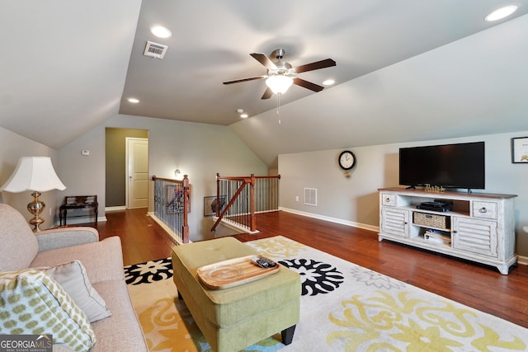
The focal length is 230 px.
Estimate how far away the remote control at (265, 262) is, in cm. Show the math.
Edges: (250, 259), (276, 266)
Real size parallel to the image plane ≈ 19.2 cm
Apparent size = √((276 − 250)² + (266 − 259)²) = 27 px
Depth = focal length × real size ÷ apparent size = 230 × 19.2 ÷ 27 = 163.6 cm
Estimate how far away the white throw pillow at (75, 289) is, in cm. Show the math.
Edges: (59, 264), (108, 317)
Real size parallel to the image plane ≈ 33.4 cm
Apparent size = √((108 − 59)² + (317 − 264)²) = 72 px
Depth = focal length × real size ÷ apparent size = 230 × 33.4 ÷ 72 = 106.7 cm
